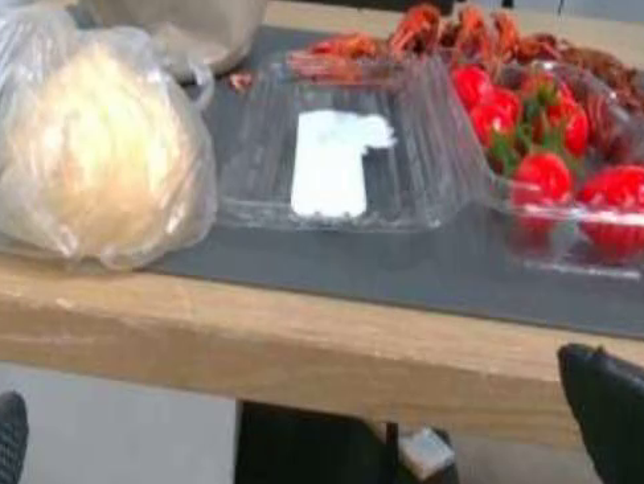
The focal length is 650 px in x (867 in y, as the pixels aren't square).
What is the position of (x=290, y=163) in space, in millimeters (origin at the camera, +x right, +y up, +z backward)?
(-16, 28, -320)

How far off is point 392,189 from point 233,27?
17.0 centimetres

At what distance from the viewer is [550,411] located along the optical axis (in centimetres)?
22.6

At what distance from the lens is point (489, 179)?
0.26m

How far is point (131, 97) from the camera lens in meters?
0.23

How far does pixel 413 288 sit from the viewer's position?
25.3 centimetres

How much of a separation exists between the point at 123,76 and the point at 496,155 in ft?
0.60

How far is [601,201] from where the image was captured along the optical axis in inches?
10.80

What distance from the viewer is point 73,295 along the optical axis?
22.1 centimetres

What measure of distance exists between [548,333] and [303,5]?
0.51m

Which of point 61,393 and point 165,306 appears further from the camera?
point 61,393

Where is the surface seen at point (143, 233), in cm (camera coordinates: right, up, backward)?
(-6.6, 0.2, -23.2)

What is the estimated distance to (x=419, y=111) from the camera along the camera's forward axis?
35.9 centimetres

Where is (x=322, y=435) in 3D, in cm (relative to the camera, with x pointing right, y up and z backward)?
(-0.2, -29.4, -128.4)

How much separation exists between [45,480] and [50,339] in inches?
38.04

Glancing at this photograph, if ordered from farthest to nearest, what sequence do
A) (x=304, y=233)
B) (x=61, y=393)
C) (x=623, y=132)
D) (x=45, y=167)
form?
1. (x=61, y=393)
2. (x=623, y=132)
3. (x=304, y=233)
4. (x=45, y=167)

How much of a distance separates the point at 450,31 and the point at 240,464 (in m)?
0.86

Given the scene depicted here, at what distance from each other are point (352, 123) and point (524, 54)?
0.17 metres

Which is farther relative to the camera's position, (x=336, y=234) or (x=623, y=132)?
(x=623, y=132)

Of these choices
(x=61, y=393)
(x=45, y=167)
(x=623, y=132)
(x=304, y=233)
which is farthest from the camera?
(x=61, y=393)

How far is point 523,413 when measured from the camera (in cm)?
22.6

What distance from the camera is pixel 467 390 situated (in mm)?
224

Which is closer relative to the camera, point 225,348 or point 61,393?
point 225,348
